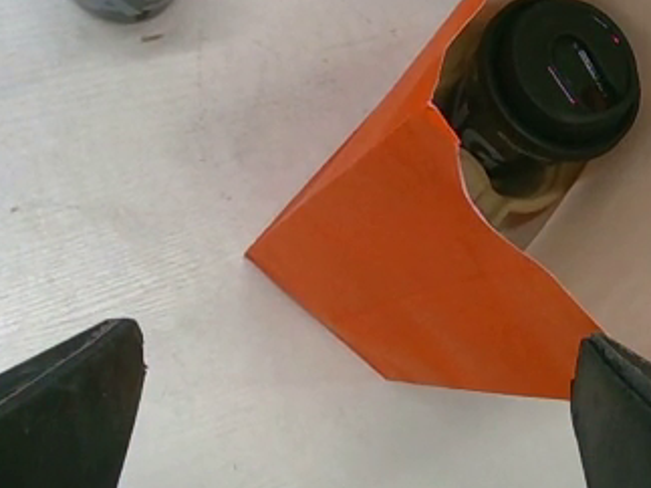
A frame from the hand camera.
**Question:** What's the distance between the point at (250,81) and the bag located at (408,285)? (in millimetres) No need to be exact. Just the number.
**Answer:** 227

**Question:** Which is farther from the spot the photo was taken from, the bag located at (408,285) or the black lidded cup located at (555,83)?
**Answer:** black lidded cup

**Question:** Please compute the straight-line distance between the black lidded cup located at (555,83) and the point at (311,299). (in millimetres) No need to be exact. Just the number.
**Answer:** 165

